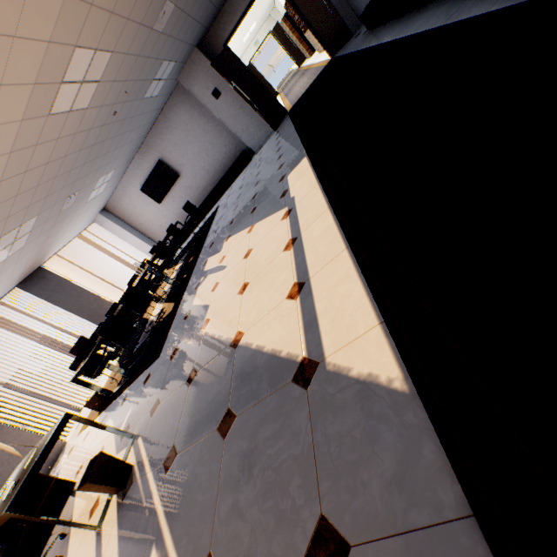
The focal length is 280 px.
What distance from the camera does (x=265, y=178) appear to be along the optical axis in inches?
224

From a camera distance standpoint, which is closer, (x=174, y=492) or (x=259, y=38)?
(x=174, y=492)

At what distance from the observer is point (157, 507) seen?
6.46 ft

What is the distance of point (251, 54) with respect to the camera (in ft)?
55.9

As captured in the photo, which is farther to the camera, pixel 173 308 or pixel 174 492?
pixel 173 308

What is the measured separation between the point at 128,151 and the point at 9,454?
795 cm

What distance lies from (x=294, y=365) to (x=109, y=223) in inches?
447

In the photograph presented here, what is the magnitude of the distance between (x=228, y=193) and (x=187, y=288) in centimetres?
467

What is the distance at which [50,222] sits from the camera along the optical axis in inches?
256

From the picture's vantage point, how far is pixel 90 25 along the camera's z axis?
11.1 ft

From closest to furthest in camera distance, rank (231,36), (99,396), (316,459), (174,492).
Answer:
(316,459) < (174,492) < (99,396) < (231,36)

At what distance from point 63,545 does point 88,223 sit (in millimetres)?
9613

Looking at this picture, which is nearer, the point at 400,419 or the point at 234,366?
the point at 400,419

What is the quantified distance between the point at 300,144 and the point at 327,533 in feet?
17.2

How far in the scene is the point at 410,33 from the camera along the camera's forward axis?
3.72 m

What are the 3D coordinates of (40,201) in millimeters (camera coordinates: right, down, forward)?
(-4561, -1476, 5336)

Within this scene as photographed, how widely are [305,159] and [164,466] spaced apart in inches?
159

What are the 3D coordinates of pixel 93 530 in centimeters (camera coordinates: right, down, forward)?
(-171, 233, 257)

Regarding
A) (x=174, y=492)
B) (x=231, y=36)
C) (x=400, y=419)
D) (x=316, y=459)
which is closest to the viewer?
(x=400, y=419)

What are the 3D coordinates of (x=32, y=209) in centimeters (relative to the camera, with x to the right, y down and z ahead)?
(-464, -131, 526)

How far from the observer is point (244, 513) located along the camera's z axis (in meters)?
1.37

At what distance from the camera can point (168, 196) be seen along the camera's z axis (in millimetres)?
10461

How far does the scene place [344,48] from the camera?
759 cm
